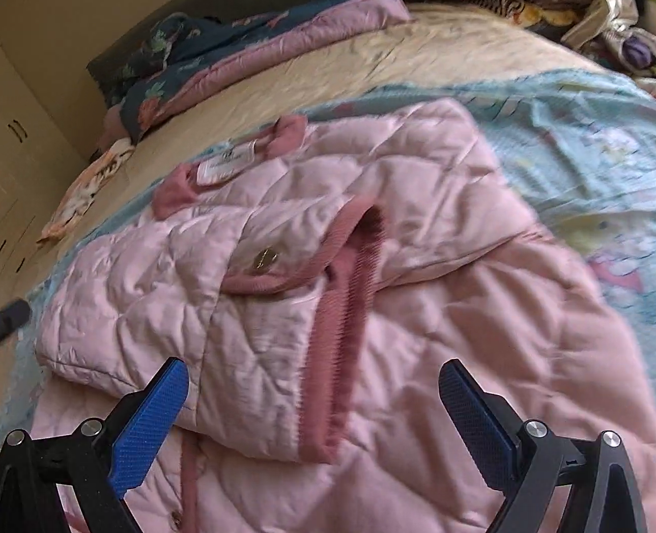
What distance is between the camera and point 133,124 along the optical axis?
1.033 metres

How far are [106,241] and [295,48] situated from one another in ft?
3.021

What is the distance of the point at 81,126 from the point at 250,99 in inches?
89.05

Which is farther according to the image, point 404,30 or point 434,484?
point 404,30

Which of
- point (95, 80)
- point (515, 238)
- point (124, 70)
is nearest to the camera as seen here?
point (515, 238)

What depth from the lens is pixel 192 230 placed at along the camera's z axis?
231mm

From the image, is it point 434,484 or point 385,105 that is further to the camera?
point 385,105

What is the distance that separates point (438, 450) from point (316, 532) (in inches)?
2.76

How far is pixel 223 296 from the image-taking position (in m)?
0.181

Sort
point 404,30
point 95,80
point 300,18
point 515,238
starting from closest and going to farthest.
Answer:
1. point 515,238
2. point 404,30
3. point 300,18
4. point 95,80

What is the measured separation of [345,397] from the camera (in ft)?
0.479

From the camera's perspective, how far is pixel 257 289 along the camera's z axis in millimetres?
169

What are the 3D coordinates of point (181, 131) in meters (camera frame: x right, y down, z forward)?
(-0.434, -0.410, 0.800)

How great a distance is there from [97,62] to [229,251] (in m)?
2.306

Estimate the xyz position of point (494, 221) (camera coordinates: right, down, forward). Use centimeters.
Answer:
(10.4, -2.9, 17.3)

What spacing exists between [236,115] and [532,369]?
737mm

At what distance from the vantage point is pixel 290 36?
0.869m

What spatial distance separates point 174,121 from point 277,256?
1088 millimetres

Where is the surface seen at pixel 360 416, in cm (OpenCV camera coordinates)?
(1.7, 7.6, 14.5)

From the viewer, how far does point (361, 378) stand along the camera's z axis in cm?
15.8

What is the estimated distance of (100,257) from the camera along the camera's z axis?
0.925 feet

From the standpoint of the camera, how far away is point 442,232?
0.179 metres

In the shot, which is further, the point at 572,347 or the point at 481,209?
the point at 481,209
